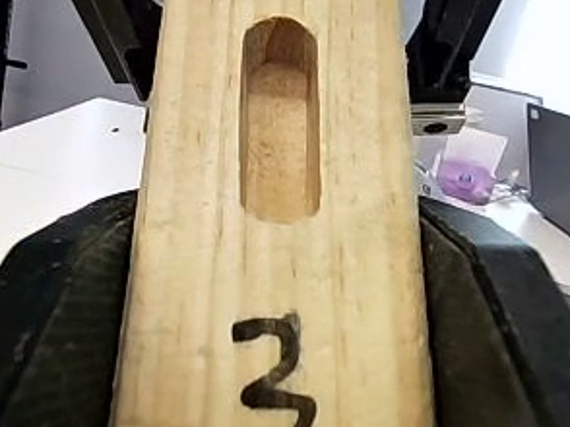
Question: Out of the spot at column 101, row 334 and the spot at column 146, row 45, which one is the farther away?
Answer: the spot at column 146, row 45

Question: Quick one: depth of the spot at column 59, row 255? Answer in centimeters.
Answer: 6.8 centimetres

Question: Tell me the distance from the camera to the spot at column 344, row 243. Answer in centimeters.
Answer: 7.7 centimetres

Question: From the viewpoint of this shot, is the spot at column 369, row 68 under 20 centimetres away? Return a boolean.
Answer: true

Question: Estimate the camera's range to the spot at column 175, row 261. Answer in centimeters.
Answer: 7.6 centimetres

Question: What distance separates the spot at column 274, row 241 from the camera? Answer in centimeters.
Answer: 7.7 centimetres

